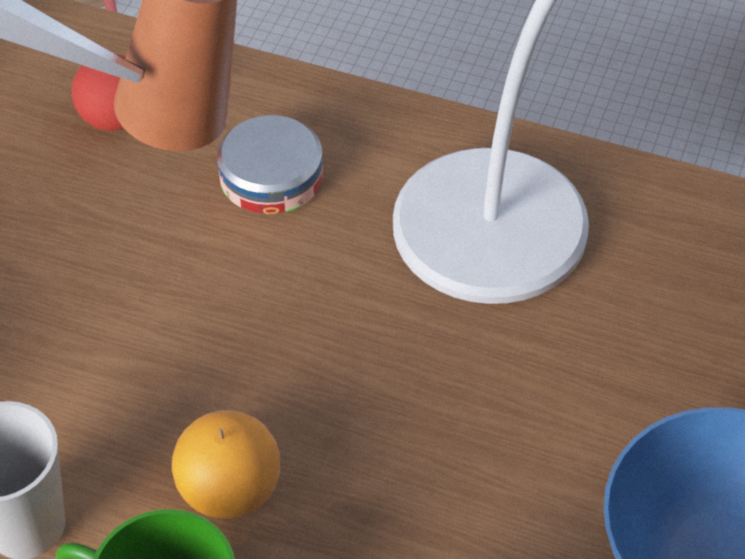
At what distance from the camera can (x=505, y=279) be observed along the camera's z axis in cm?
115.9

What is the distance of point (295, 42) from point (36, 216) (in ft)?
4.18

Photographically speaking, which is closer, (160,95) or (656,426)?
(160,95)

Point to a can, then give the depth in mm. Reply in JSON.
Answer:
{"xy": [270, 164], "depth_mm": 1211}

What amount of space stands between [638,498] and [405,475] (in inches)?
6.44

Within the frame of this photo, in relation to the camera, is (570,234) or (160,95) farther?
(570,234)

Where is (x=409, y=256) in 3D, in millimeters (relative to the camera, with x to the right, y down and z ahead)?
(29, -18, 1178)

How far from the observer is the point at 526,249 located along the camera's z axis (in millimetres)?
1177

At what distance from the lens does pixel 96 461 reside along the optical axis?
108.3 centimetres

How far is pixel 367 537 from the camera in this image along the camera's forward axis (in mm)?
1044

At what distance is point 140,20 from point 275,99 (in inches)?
16.41

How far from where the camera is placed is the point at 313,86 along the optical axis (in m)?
1.31

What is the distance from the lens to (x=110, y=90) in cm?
123.8

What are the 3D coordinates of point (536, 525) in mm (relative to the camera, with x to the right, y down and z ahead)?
(114, 171, 1048)

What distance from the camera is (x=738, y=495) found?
1053 millimetres

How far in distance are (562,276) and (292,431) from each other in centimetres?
24.5

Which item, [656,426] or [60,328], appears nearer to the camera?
[656,426]

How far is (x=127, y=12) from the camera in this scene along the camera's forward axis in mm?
2494
